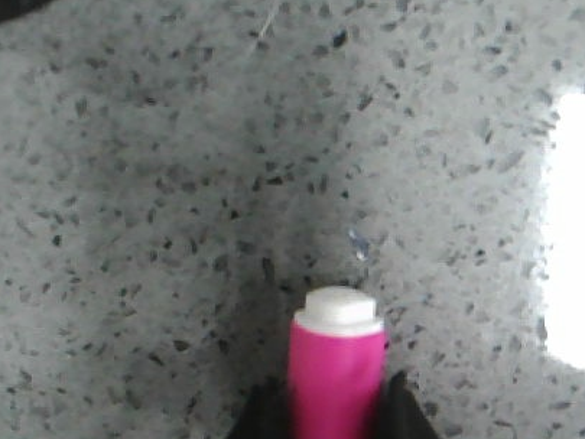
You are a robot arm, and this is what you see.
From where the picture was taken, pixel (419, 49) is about 5 inches away.
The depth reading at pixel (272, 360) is 5 inches.
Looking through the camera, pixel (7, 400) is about 5 inches away.
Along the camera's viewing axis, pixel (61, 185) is 5 inches out.
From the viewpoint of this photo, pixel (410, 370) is 5 inches away.
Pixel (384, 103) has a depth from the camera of 5 inches.
